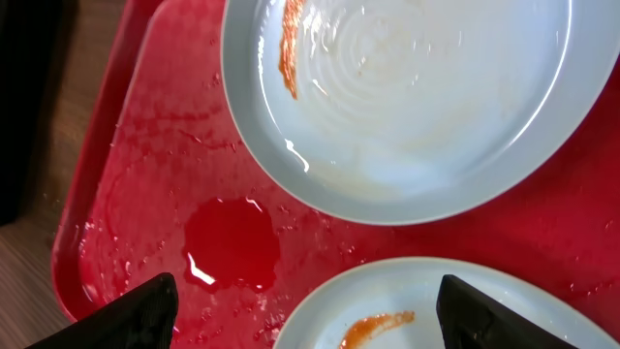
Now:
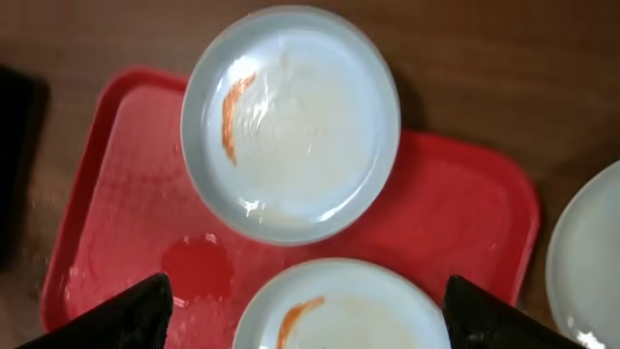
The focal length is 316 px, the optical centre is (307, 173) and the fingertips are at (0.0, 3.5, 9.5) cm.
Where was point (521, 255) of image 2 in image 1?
out of view
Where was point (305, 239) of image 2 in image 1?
[392, 222]
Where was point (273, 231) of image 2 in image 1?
[342, 202]
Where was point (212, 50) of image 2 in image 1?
out of view
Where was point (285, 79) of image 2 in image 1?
out of view
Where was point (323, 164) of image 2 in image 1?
[436, 102]
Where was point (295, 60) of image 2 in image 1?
out of view
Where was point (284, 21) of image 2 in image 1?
out of view
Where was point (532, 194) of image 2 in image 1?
out of view
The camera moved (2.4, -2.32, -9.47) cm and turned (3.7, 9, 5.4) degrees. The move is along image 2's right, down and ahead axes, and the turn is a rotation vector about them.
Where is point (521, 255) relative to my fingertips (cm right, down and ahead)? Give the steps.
In image 1: out of view, so can't triangulate
Depth by eye ≈ 22.5 cm
Right of the camera ≈ 15.5 cm
Down from the camera ≈ 5.9 cm
From the fingertips = (right, down, depth) - fingertips = (15.5, 5.9, 22.5) - (0.0, 3.5, 9.5) = (15.5, 2.4, 13.0) cm
Is that point where the fingertips would close? no
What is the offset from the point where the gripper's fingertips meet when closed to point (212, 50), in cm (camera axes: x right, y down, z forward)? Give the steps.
In image 1: out of view, so can't triangulate
Depth by eye ≈ 26.6 cm
Right of the camera = (x - centre x) · depth / focal length = (212 - 307) · 26.6 / 316 = -8.0 cm
Down from the camera = (y - centre y) · depth / focal length = (50 - 173) · 26.6 / 316 = -10.4 cm
From the fingertips = (right, down, depth) - fingertips = (-8.0, -10.4, 26.6) - (0.0, 3.5, 9.5) = (-8.0, -13.9, 17.1) cm
Is that point where the fingertips would close? no
